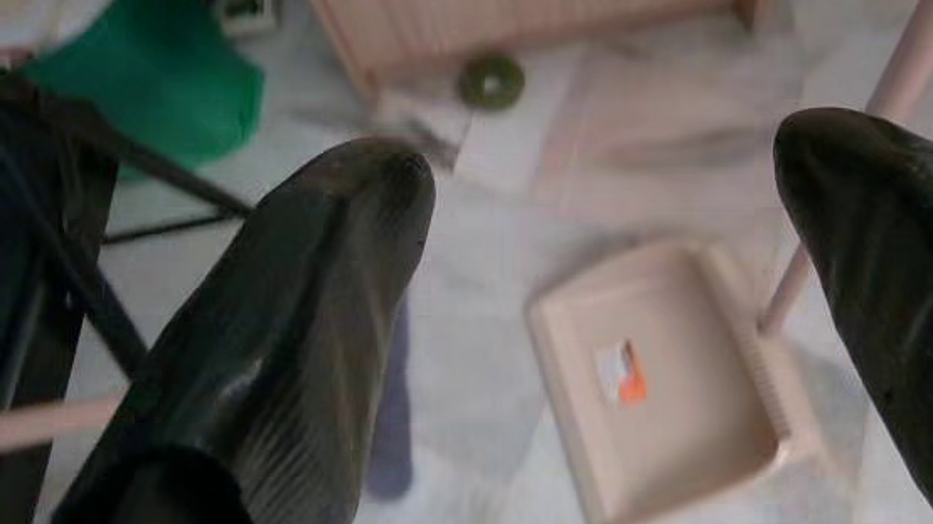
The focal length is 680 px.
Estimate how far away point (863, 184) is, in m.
0.08
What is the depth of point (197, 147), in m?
0.93
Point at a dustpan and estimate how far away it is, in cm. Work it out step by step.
Position in the image: (666, 384)
Endpoints: (554, 413), (786, 344)
Size in the image = √((786 − 554)² + (413 − 344)²) = 242 px
Real size ≈ 25.9 cm
Distance from the camera = focal length × real size / size in the image = 680 × 25.9 / 242 = 72.8 cm
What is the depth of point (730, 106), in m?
0.93
